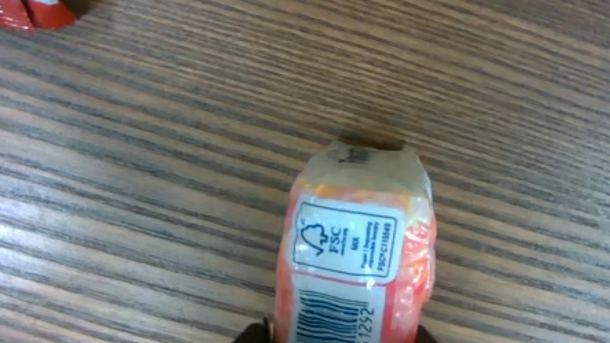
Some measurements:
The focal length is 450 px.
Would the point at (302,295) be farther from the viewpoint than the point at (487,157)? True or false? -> false
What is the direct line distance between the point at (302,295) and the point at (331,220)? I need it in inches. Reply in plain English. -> Just about 0.6 inches.
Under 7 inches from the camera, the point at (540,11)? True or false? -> true
